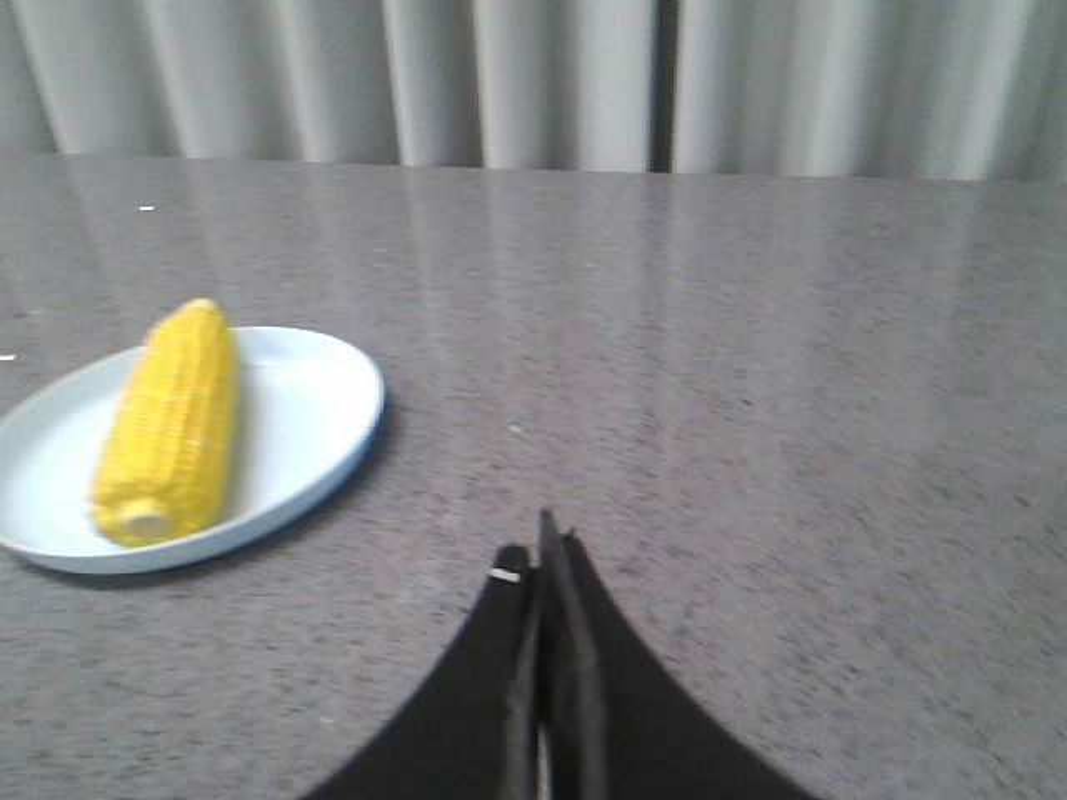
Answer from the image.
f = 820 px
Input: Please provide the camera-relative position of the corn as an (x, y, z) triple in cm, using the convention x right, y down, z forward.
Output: (-14.5, 3.9, 32.6)
